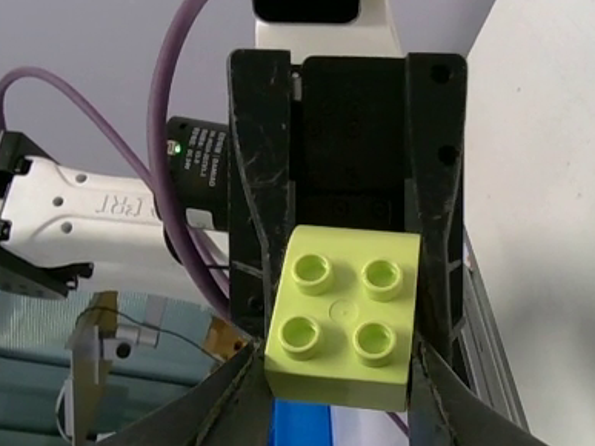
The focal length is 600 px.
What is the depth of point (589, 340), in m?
0.41
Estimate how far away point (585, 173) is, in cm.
45.3
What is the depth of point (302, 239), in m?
0.15
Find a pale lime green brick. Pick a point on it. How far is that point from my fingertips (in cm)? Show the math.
Where the fingertips would meet: pixel (342, 350), depth ≈ 14.9 cm
Pale lime green brick: pixel (339, 349), depth ≈ 13.2 cm
Ahead = object depth - fingertip depth = 13.2 - 14.9 = -1.7 cm
Right of the fingertips ≈ 0.0 cm
Down from the fingertips ≈ -0.2 cm
Distance = √(ahead² + right² + down²) = √((-1.7)² + 0.0² + (-0.2)²) = 1.7 cm
